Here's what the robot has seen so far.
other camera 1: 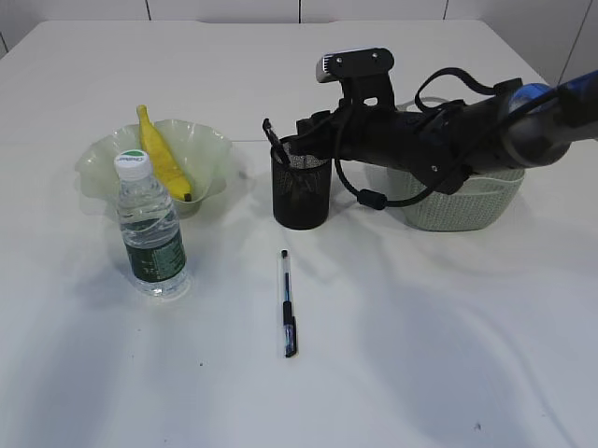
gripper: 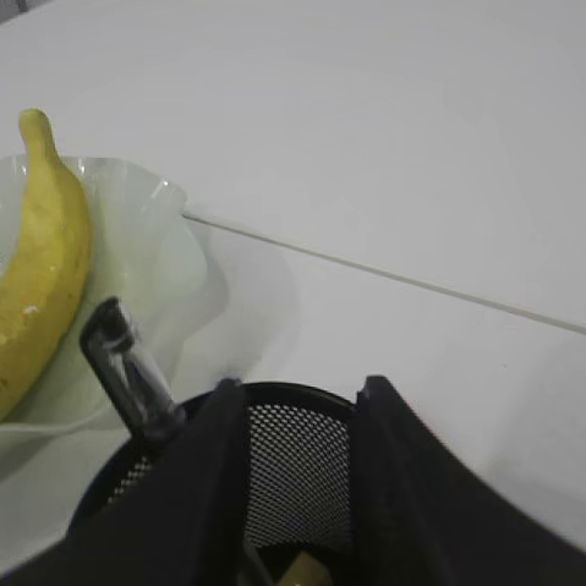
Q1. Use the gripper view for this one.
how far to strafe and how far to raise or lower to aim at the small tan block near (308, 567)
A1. Right by 0.4 cm / down by 10.4 cm

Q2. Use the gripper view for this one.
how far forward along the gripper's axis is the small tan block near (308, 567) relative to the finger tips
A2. Roughly 4.6 cm

